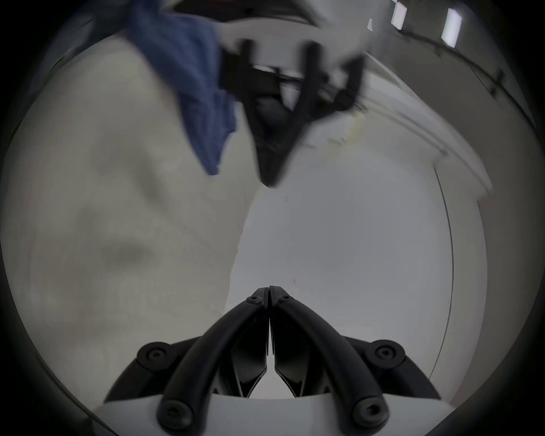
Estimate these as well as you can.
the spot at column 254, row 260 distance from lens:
116.7 cm
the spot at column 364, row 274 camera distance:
114.9 cm
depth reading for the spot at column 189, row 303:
49.2 cm
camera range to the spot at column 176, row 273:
39.2 cm
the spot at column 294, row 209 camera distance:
133.5 cm
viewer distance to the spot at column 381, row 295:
108.0 cm
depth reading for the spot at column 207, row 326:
70.3 cm
